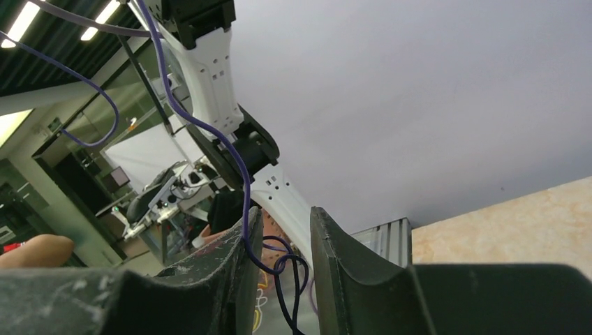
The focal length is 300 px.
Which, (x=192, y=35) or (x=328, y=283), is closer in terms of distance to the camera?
(x=328, y=283)

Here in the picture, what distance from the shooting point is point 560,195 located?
1.751ft

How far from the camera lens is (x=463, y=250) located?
553 millimetres

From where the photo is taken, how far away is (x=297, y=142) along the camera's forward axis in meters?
0.743

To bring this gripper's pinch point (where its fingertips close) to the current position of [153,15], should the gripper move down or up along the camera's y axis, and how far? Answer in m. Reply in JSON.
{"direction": "up", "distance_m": 0.176}

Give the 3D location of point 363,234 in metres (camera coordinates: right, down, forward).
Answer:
(0.175, 0.170, 0.785)

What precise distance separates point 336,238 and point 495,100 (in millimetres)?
616

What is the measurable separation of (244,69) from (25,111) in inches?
175.90

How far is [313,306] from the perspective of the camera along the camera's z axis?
2.115 feet

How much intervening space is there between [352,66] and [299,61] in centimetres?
11.6

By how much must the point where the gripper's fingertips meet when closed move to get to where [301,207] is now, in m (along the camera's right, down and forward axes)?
(0.013, 0.037, 0.311)

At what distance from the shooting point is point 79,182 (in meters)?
4.386

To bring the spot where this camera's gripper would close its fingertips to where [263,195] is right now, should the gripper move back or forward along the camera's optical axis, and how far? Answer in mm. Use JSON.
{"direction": "forward", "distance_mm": 297}

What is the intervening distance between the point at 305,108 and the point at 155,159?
9.935 ft

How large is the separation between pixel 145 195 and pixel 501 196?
751 millimetres

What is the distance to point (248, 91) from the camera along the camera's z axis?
72.7cm

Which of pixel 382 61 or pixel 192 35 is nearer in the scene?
pixel 192 35

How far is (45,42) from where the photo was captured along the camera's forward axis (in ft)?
10.230

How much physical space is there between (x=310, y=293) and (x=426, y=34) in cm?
59.0

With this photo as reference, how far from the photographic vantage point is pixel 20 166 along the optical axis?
4307 mm

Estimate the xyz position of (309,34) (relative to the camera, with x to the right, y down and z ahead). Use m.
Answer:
(0.028, -0.281, 0.625)

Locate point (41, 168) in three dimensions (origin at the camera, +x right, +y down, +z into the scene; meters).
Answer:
(-3.682, -0.016, 4.308)

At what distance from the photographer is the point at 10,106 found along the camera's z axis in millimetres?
3526

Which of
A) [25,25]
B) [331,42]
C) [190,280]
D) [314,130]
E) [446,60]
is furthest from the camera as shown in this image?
[25,25]

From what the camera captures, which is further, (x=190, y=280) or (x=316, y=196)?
(x=316, y=196)

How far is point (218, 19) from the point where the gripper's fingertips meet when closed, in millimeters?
248

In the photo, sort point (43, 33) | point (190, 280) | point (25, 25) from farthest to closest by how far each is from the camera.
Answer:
point (43, 33)
point (25, 25)
point (190, 280)
